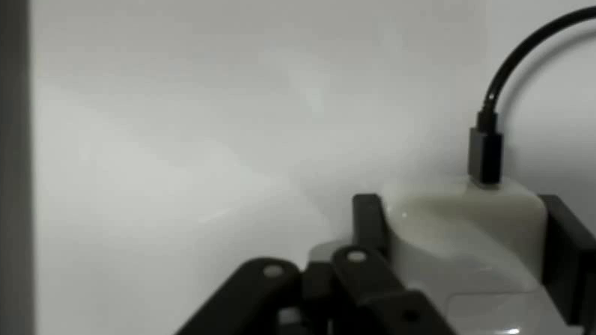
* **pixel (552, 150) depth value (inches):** 7.1
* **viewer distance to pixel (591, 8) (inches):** 6.9
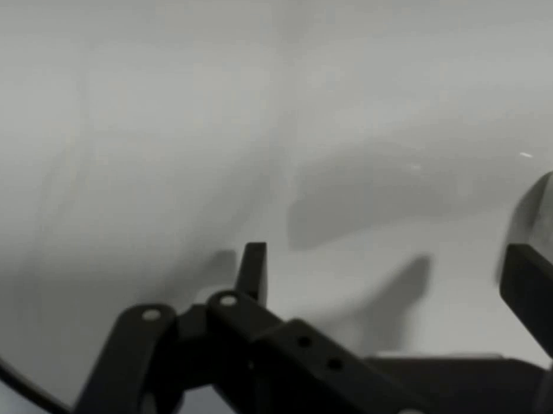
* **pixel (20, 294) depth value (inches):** 7.0
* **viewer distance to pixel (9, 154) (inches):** 6.2
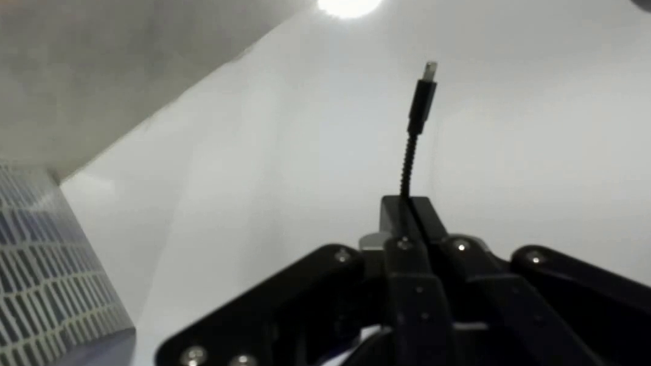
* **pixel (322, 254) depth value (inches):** 4.7
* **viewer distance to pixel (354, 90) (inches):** 10.5
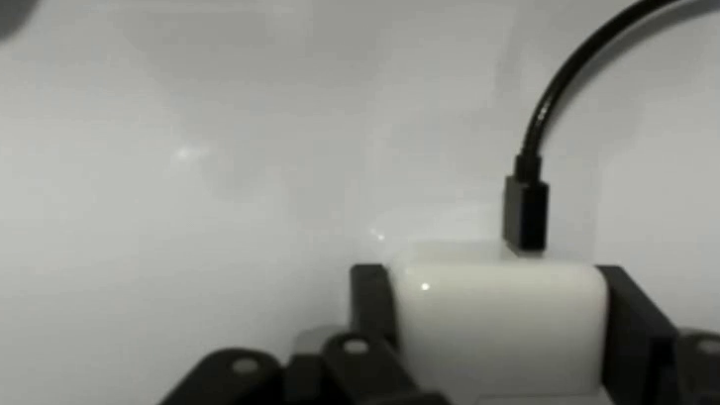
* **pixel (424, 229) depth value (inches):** 6.9
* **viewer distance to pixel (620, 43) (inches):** 7.0
